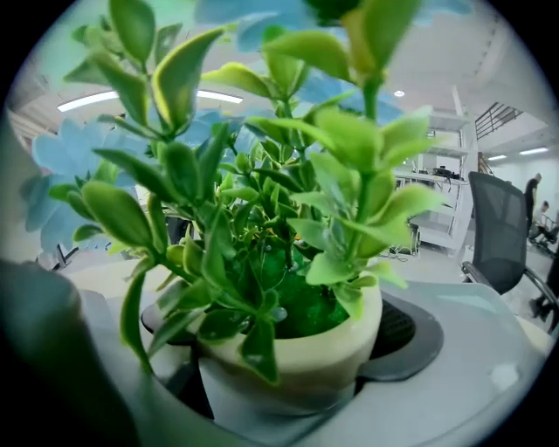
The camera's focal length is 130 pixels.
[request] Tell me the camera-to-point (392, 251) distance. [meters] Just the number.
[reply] 1.35
